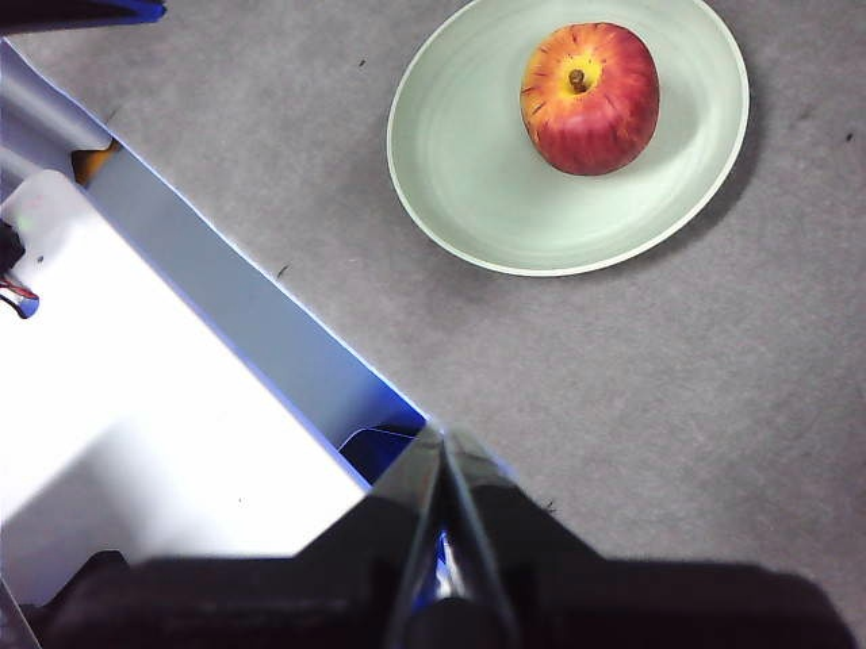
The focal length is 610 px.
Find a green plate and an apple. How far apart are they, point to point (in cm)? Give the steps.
Green plate: pixel (467, 162), depth ≈ 37.4 cm
Apple: pixel (589, 98), depth ≈ 29.0 cm
Offset in the image plane ≈ 5.5 cm
Depth offset = 37.4 − 29.0 = 8.4 cm
Straight-line distance = √(offset in the image plane² + depth offset²) = √(5.5² + 8.4²) = 10.0 cm
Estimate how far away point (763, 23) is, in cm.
34.9
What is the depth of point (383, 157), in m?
0.40
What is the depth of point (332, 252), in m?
0.38
